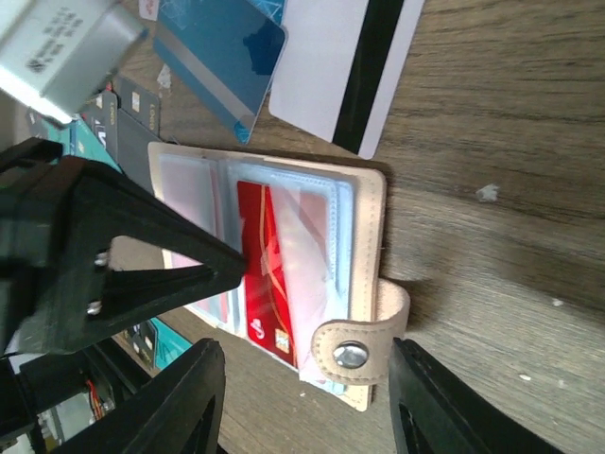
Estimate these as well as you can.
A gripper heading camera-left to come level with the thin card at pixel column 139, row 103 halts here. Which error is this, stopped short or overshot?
stopped short
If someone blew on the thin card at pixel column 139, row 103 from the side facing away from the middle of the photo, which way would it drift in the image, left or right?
right
